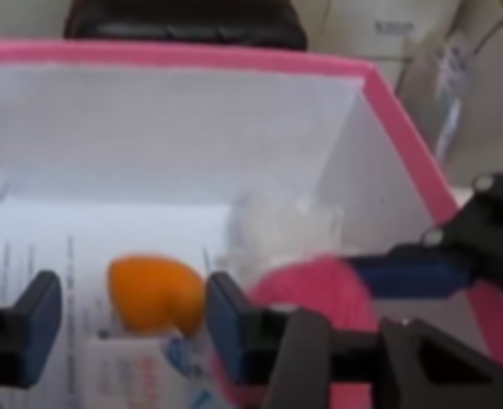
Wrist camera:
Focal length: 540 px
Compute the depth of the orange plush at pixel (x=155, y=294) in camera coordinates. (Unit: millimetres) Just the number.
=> 239
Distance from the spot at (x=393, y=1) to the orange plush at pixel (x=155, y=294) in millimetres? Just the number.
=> 1004
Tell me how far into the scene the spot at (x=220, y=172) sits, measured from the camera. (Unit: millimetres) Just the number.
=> 294
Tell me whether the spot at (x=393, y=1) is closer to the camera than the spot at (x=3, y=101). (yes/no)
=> No
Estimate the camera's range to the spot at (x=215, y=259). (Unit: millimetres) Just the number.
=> 291
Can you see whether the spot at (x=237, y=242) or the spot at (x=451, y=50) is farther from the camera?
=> spot at (x=451, y=50)
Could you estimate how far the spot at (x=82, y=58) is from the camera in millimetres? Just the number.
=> 223
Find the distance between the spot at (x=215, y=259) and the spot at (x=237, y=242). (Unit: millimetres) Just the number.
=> 16
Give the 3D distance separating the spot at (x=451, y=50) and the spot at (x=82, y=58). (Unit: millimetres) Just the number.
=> 1084
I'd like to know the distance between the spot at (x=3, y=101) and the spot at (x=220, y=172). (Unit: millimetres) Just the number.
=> 121
